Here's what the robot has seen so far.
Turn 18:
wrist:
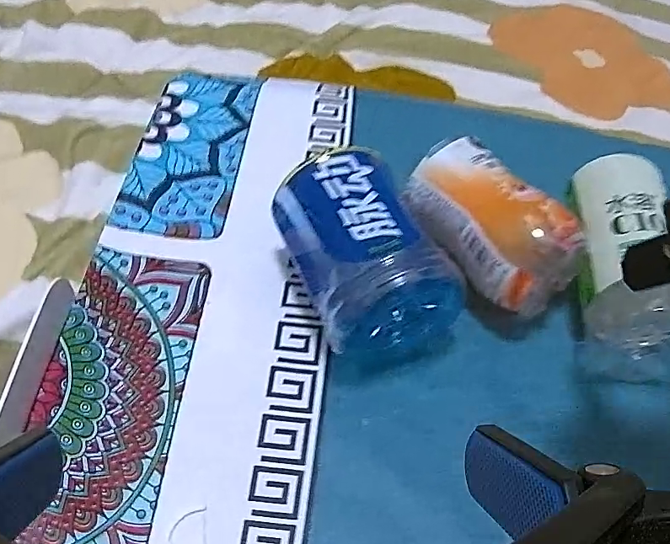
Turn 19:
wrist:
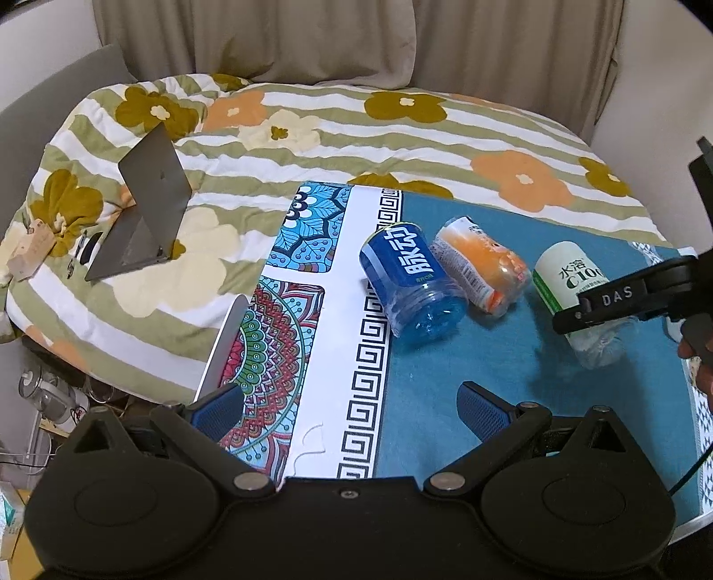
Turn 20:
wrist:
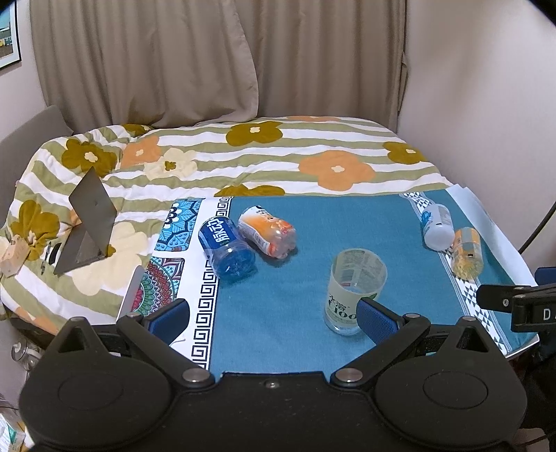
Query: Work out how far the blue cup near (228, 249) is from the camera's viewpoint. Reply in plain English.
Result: The depth at the blue cup near (228, 249) is 356 mm.
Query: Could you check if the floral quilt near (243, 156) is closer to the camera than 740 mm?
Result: No.
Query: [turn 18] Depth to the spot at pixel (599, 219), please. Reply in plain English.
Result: In camera coordinates, the spot at pixel (599, 219) has a depth of 303 mm.
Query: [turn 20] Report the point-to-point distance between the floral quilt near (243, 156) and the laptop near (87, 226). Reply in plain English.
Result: The floral quilt near (243, 156) and the laptop near (87, 226) are 664 mm apart.
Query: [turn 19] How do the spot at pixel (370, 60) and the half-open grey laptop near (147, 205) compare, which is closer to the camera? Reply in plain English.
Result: Comparing the spot at pixel (370, 60) and the half-open grey laptop near (147, 205), the smaller distance from the camera belongs to the half-open grey laptop near (147, 205).
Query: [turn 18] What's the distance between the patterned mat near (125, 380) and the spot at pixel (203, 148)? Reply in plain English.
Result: The segment joining the patterned mat near (125, 380) and the spot at pixel (203, 148) has a length of 160 mm.
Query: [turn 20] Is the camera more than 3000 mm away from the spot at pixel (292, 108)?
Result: No.
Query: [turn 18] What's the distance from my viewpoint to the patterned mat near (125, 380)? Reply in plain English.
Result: The z-distance from the camera to the patterned mat near (125, 380) is 279 mm.
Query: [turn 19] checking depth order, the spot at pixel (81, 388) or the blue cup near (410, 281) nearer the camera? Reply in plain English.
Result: Of the spot at pixel (81, 388) and the blue cup near (410, 281), the shallower in depth is the blue cup near (410, 281).
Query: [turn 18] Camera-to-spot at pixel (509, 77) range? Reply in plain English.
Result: The camera is separated from the spot at pixel (509, 77) by 771 mm.
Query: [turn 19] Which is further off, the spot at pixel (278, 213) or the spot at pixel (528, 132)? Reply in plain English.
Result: Of the spot at pixel (278, 213) and the spot at pixel (528, 132), the more distant from the viewpoint is the spot at pixel (528, 132).
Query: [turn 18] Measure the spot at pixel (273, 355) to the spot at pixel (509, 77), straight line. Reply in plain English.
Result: Taking depth into account, the spot at pixel (273, 355) and the spot at pixel (509, 77) are 615 mm apart.
